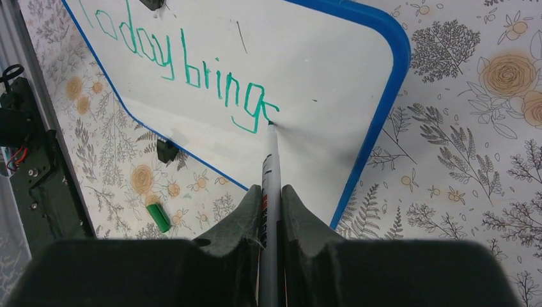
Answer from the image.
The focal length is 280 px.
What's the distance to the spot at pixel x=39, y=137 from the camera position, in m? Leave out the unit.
0.454
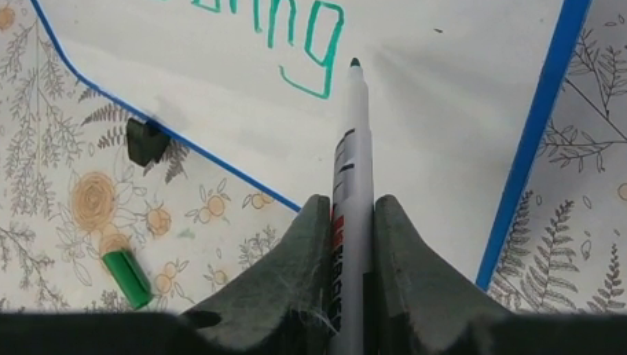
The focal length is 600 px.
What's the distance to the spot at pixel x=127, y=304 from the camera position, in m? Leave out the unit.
0.397
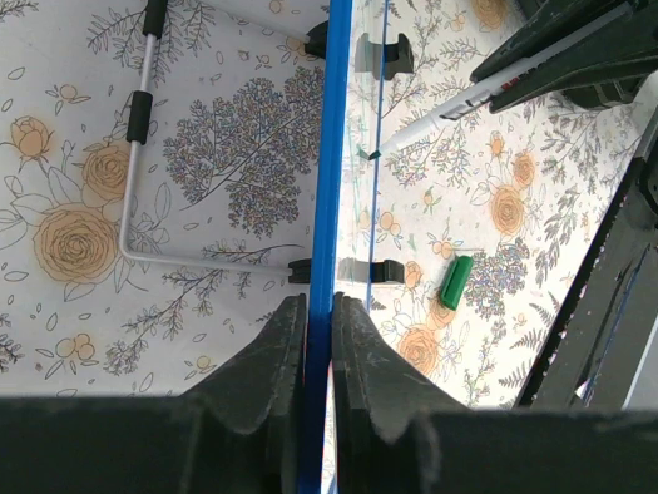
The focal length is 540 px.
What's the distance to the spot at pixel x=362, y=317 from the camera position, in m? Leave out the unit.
0.125
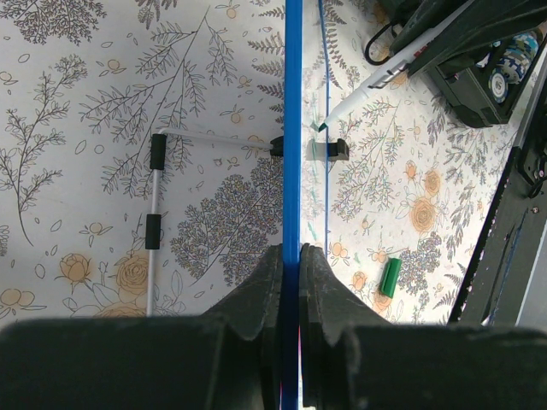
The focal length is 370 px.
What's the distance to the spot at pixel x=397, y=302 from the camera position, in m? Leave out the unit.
0.397
